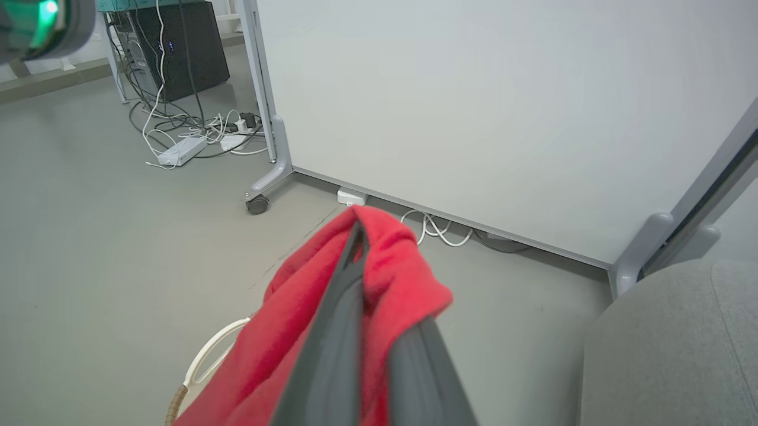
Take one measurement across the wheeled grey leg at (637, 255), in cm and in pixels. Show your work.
Physical size ≈ 19.4 cm
Edges: (611, 291), (669, 213)
Size in the image = √((669 − 611)² + (291 − 213)²) = 97 px
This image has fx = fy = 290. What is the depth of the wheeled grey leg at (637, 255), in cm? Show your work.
Distance = focal length × physical size ÷ size in the image = 290 × 19.4 ÷ 97 = 58.0 cm
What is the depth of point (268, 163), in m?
1.09
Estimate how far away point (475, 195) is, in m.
0.69
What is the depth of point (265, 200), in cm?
85.4
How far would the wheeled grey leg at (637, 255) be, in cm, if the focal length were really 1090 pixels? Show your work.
Distance = focal length × physical size ÷ size in the image = 1090 × 19.4 ÷ 97 = 218.0 cm
